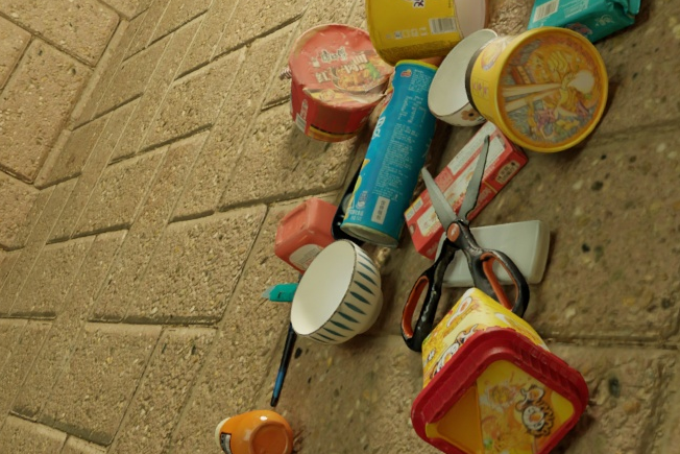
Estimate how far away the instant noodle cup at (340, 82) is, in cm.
127.3
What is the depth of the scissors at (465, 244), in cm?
92.8
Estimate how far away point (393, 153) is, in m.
1.073
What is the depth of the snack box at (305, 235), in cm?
116.6
